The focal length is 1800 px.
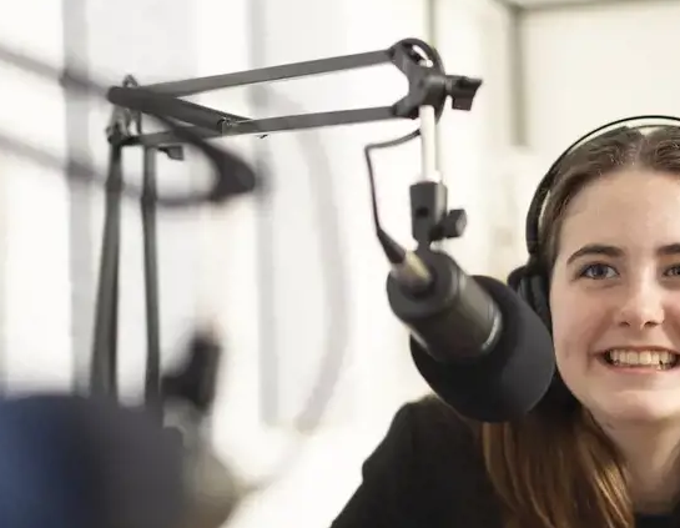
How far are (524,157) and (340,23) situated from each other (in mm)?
457

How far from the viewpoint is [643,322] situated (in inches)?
59.7

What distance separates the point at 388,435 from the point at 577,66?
1.60m

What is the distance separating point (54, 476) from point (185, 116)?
48cm

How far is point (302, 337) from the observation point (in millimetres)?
2110

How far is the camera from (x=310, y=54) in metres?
2.45

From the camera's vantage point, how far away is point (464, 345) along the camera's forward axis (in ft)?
2.77

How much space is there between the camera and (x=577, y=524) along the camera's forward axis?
4.88 feet

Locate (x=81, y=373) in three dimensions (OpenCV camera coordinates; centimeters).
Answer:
(-9, 4, 60)

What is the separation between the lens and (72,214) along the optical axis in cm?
81

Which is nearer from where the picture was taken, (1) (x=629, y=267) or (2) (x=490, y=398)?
(2) (x=490, y=398)

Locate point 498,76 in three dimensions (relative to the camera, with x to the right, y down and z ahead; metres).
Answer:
(0.27, -0.32, 3.17)

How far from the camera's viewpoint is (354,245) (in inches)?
104

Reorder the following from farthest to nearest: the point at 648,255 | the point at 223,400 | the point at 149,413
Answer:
1. the point at 648,255
2. the point at 223,400
3. the point at 149,413

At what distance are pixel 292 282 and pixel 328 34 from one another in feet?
1.62

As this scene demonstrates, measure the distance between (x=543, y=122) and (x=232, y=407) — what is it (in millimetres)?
2241

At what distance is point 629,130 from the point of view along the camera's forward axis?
1.59m

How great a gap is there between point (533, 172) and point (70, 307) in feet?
7.56

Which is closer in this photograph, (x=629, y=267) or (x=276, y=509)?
(x=629, y=267)

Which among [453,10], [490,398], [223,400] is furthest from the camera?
[453,10]

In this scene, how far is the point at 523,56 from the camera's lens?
318 centimetres

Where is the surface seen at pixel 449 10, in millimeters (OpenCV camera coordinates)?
(183, -425, 3085)

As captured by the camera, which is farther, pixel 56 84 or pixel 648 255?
pixel 648 255
